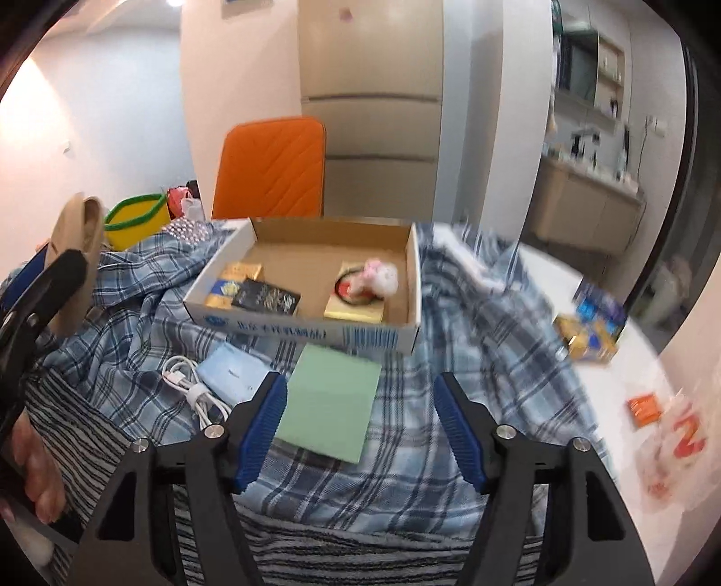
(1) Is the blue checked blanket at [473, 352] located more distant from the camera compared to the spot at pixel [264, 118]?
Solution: No.
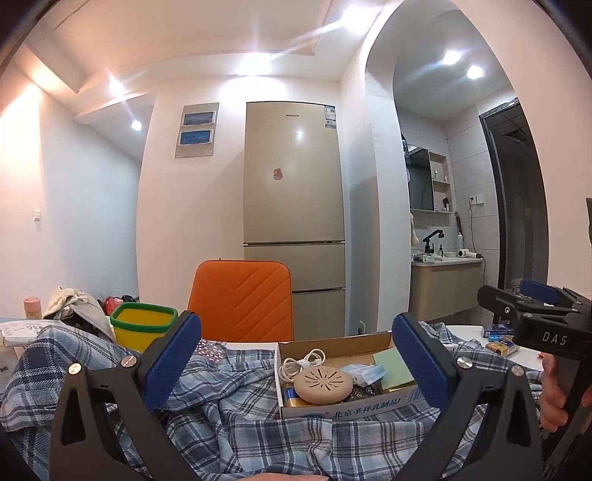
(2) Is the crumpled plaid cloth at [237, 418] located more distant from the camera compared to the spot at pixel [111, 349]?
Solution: Yes.
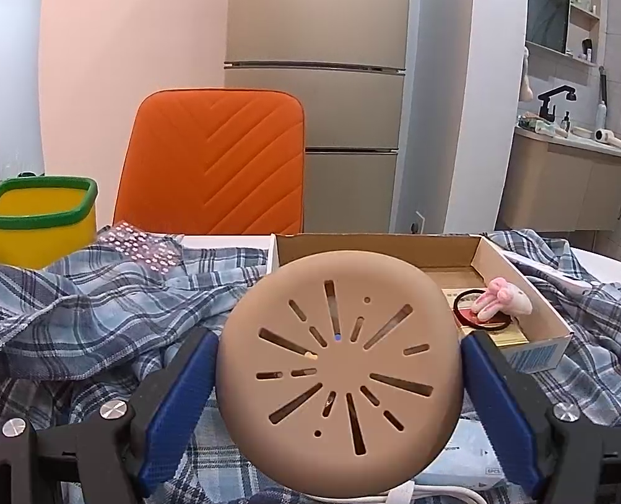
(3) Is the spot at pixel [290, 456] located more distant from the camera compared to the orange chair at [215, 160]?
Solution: No.
